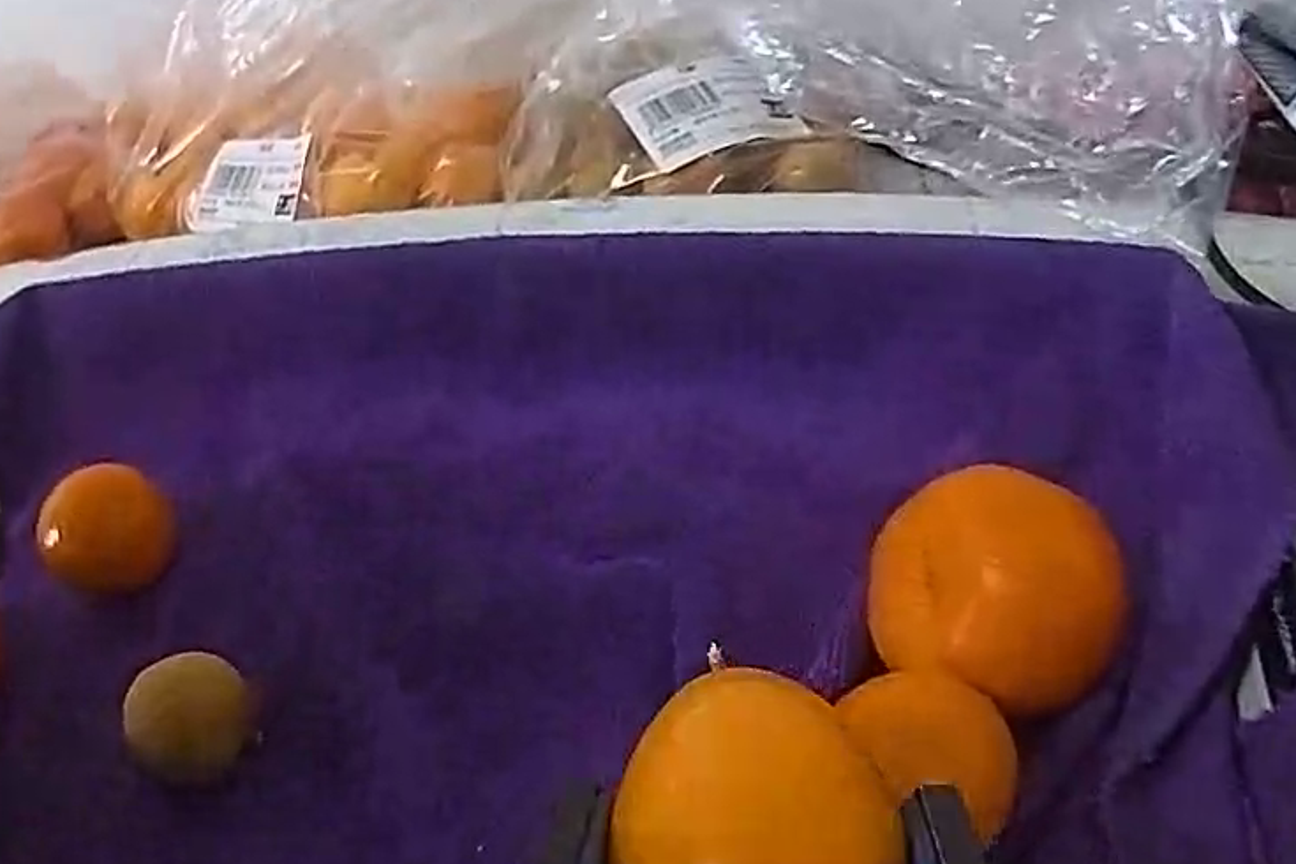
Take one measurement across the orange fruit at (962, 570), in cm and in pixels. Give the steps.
True span ≈ 4.2 cm
Opposite edges: (876, 538), (1122, 632)
Apparent span = √((1122 − 876)² + (632 − 538)²) = 263 px
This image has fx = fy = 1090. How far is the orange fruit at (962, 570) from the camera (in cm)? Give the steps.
Depth = focal length × true span / apparent span = 1090 × 4.2 / 263 = 17.4 cm
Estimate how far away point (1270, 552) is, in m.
0.17
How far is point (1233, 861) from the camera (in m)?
0.15
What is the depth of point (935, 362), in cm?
23.9
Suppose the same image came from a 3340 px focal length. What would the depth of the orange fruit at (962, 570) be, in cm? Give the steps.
Depth = focal length × true span / apparent span = 3340 × 4.2 / 263 = 53.3 cm
